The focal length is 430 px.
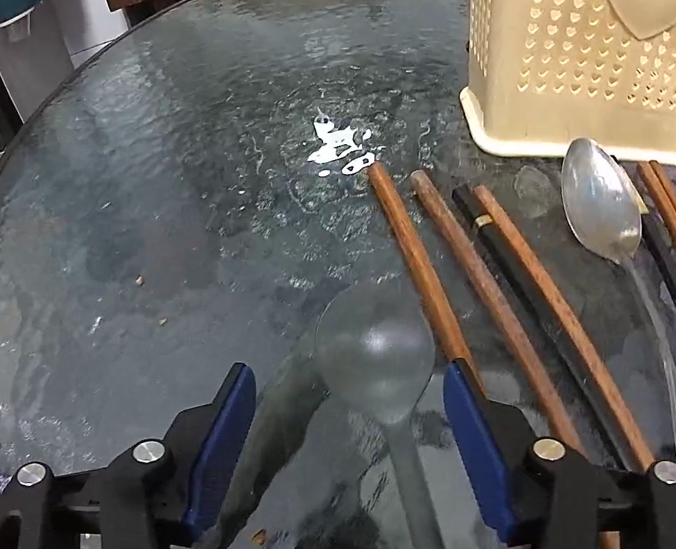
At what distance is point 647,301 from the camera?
132 millimetres

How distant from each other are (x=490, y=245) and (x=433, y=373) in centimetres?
5.4

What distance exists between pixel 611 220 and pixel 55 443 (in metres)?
0.23

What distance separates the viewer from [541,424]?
11.4cm

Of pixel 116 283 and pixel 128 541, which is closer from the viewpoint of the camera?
pixel 128 541

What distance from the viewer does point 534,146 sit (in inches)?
7.11

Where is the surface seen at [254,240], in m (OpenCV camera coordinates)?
(-0.034, -0.014, 0.172)

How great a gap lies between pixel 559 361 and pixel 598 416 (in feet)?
0.08

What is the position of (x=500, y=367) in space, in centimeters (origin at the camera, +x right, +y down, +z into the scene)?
(5.2, 3.0, 12.8)

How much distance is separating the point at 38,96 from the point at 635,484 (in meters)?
0.94

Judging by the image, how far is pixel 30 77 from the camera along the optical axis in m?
0.59

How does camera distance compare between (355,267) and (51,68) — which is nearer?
(355,267)

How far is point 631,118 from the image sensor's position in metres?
0.16

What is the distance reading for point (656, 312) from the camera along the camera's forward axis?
0.426 feet

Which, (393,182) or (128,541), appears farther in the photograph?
(393,182)

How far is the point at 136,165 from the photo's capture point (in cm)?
21.5

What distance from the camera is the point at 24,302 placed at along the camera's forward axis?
166mm

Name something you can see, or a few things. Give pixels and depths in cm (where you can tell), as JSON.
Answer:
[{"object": "clear plastic spoon", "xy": [376, 358]}, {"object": "steel spoon", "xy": [602, 209], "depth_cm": 14.2}, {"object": "round glass table", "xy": [186, 181]}, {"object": "cream perforated utensil holder", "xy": [602, 22], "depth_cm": 12.3}]
